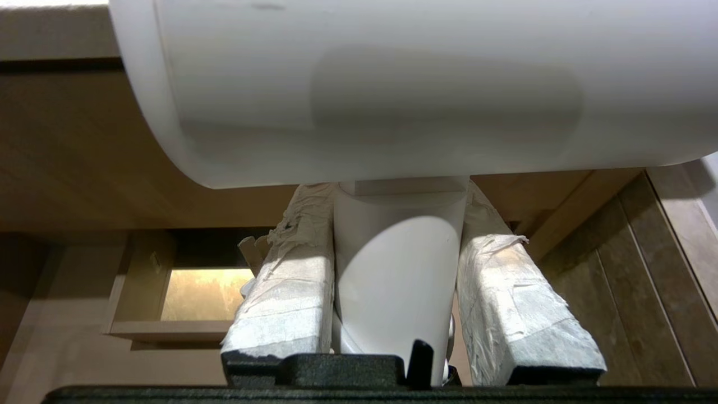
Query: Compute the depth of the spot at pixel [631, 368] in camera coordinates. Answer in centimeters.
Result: ~38.6 cm
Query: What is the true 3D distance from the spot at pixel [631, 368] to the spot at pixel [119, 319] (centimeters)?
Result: ~62.5 cm
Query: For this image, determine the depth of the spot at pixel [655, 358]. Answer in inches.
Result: ~14.0 in
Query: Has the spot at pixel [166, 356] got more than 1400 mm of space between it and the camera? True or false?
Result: false
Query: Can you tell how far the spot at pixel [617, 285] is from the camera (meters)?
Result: ~0.408 m
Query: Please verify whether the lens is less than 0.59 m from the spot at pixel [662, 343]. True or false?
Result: true
